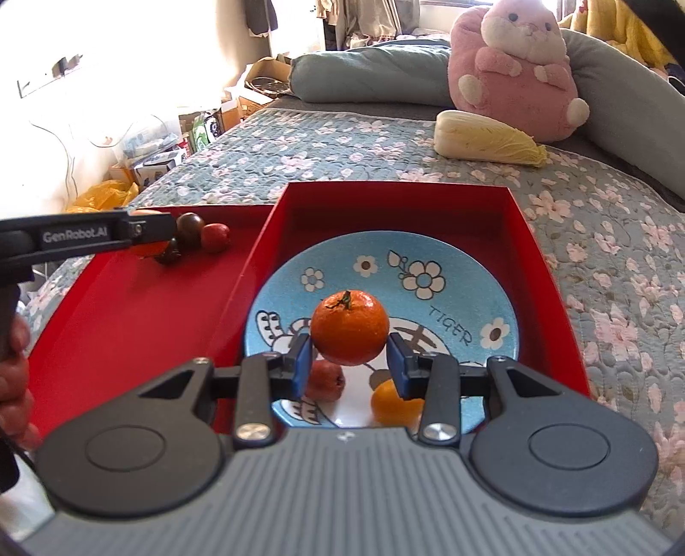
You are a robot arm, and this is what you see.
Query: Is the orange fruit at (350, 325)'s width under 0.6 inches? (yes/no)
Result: no
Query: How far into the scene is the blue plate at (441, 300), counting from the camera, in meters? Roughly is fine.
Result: 0.26
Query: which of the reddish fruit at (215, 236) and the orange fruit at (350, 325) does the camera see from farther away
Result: reddish fruit
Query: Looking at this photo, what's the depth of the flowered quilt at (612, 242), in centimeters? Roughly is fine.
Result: 31
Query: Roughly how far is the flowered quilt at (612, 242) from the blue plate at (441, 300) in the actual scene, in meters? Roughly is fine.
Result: 0.28
